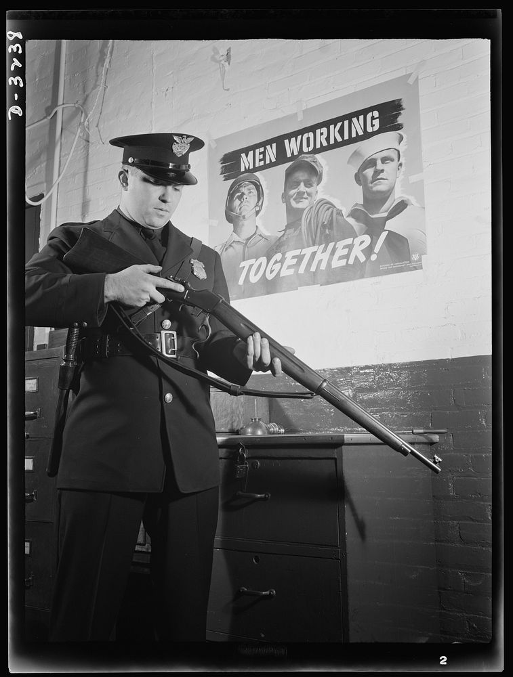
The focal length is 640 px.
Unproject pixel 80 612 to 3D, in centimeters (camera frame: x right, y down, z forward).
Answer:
(-53, 82, 191)

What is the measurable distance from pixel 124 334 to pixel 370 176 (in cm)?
107

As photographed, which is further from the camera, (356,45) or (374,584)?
(356,45)

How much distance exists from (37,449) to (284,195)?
1295 millimetres

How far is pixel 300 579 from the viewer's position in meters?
1.94

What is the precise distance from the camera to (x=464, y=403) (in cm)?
222

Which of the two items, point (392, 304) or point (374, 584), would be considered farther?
point (392, 304)

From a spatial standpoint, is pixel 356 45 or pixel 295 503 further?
pixel 356 45

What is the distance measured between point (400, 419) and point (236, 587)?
0.81 m

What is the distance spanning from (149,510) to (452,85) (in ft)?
5.88

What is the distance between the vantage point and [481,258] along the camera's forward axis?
7.29 ft

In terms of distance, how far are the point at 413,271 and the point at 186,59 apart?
119 centimetres

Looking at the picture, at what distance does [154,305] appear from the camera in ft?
6.77

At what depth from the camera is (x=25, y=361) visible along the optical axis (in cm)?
228

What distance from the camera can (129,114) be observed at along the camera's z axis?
2.45m

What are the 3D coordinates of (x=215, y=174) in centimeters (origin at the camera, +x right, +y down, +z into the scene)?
(-15, -62, 242)

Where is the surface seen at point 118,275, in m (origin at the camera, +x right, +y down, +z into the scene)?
(-0.44, -0.20, 2.05)

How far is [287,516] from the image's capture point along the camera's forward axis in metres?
2.01

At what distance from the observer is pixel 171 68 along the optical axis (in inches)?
96.9

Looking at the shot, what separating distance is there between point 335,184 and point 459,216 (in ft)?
1.52

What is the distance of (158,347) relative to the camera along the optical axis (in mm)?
2057
